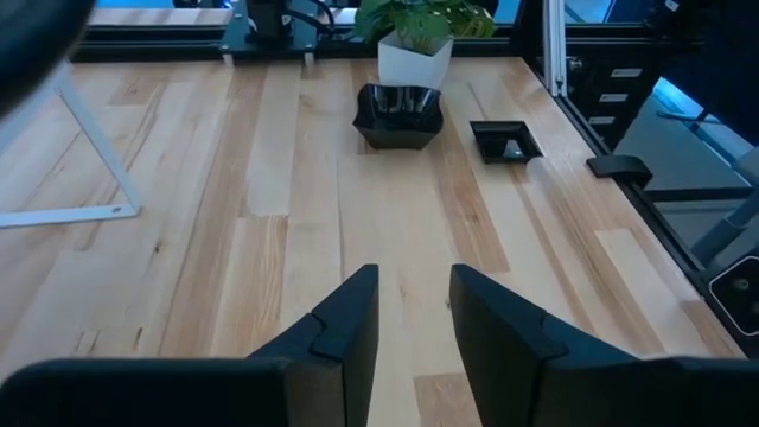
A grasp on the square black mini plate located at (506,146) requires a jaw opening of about 5.9 cm.
